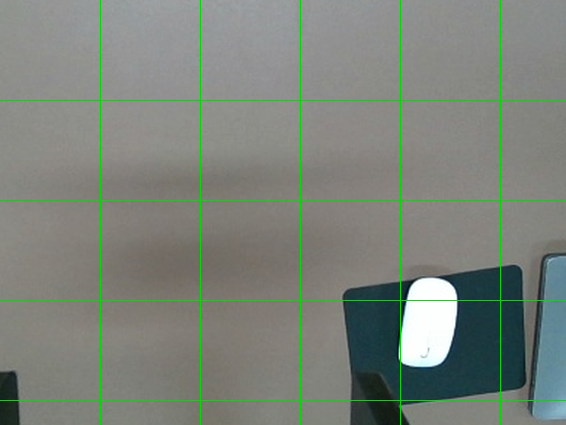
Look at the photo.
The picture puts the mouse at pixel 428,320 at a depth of 26.5 inches.
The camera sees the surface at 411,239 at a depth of 26.0 inches.
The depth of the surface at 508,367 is 28.2 inches.
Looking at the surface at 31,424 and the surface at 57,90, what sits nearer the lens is the surface at 57,90.
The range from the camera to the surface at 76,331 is 25.9 inches.
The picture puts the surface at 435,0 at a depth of 22.8 inches.
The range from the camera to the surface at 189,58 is 22.6 inches.
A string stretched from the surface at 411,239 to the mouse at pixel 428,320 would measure 3.8 inches.
